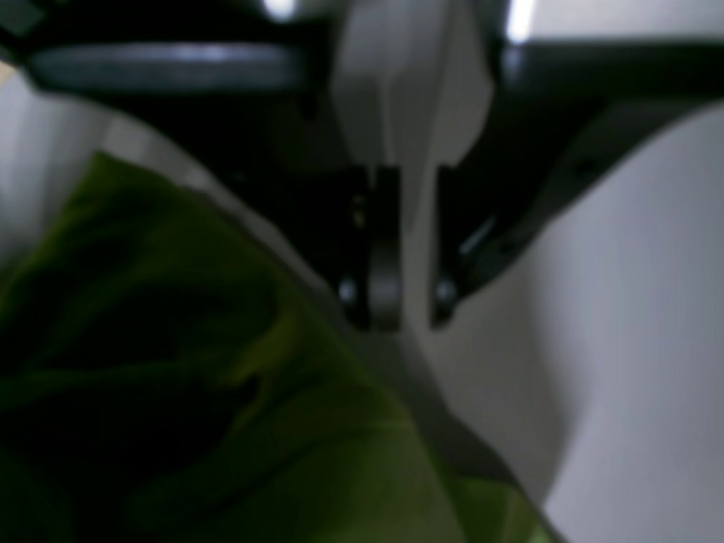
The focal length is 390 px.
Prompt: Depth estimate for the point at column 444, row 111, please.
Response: Roughly 15.2cm.

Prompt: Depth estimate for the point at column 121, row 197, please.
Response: Roughly 15.4cm.

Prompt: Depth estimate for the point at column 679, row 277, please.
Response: Roughly 14.3cm.

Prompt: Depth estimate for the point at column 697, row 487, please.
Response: Roughly 14.2cm.

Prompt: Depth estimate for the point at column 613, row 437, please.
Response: Roughly 14.5cm.

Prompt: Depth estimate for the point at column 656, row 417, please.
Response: Roughly 14.3cm.

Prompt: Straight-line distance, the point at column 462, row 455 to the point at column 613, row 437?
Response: About 5.9cm, straight-line.

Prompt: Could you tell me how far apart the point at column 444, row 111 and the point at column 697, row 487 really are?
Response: That's roughly 17.6cm.

